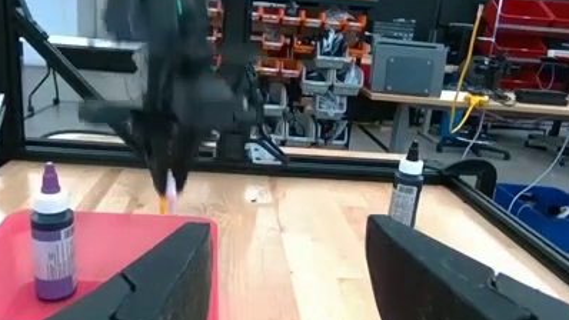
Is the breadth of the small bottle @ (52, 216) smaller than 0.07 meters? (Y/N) Y
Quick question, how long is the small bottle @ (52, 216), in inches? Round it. It's 5 inches long.
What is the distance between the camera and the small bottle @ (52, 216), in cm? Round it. I'd say 38 centimeters.
